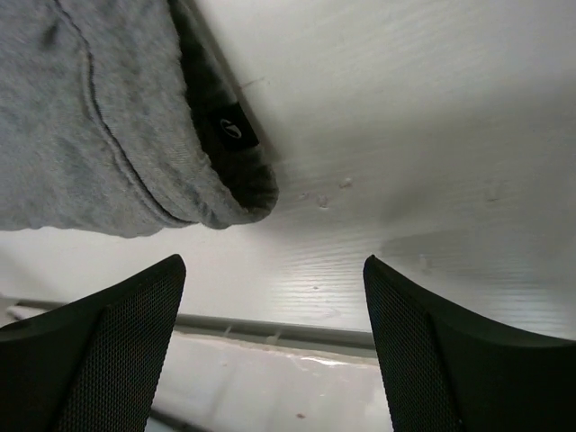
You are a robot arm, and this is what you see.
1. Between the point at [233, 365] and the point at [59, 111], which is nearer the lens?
the point at [59, 111]
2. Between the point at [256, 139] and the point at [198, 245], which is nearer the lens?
the point at [256, 139]
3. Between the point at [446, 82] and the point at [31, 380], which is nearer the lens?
the point at [31, 380]
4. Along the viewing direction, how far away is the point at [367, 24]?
3.7 inches
